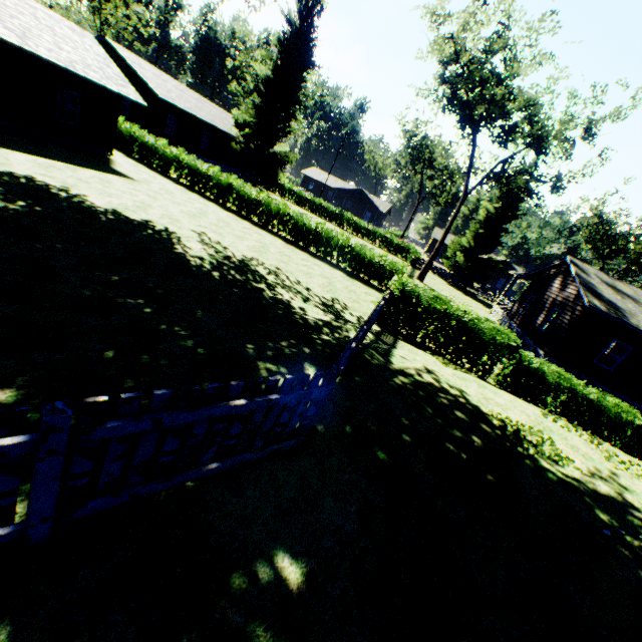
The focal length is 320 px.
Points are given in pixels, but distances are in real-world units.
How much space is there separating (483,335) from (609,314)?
30.1 ft

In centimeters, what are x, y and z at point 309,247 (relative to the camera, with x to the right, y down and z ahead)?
(-74, -473, 2058)

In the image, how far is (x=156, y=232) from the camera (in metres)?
11.8

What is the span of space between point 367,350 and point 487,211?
126 feet

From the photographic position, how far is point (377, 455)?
4.28 meters

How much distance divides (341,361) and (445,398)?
3.76 m

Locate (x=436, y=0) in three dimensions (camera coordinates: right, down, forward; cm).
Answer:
(831, -2298, 2302)

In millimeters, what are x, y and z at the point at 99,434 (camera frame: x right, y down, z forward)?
(-1404, 723, 2037)

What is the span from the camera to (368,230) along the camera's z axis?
43844mm

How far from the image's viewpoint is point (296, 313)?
9.52 metres

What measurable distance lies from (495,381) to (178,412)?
13.3m

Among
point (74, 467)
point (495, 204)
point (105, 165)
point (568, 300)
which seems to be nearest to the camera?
point (74, 467)

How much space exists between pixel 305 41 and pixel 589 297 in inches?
1402

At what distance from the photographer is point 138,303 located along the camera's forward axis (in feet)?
20.9

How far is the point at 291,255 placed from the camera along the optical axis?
58.2ft

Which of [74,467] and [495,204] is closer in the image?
[74,467]

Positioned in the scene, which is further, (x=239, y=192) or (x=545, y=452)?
(x=239, y=192)

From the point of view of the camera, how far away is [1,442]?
5.58 ft

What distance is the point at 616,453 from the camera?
821 cm

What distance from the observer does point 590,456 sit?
688cm

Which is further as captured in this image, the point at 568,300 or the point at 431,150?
the point at 431,150

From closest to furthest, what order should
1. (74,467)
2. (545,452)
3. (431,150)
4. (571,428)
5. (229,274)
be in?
1. (74,467)
2. (545,452)
3. (571,428)
4. (229,274)
5. (431,150)

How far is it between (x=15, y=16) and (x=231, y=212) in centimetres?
1246
